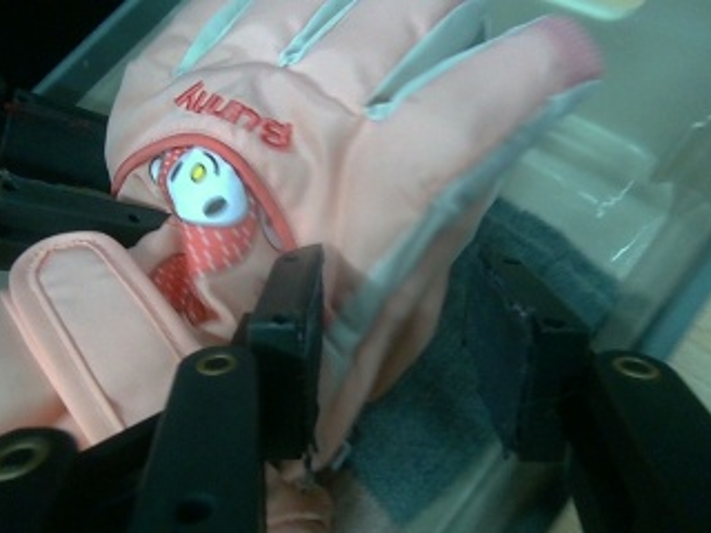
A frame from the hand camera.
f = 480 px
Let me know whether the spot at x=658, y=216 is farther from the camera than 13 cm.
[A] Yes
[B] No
[A]
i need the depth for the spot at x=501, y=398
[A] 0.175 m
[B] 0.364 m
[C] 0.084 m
[C]
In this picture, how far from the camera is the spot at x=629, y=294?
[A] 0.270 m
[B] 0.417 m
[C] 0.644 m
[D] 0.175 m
[D]
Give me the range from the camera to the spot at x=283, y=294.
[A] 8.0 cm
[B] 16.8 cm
[A]
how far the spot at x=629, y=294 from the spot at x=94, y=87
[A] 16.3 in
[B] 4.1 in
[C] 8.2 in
[C]
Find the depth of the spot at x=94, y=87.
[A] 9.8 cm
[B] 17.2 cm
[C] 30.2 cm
[B]
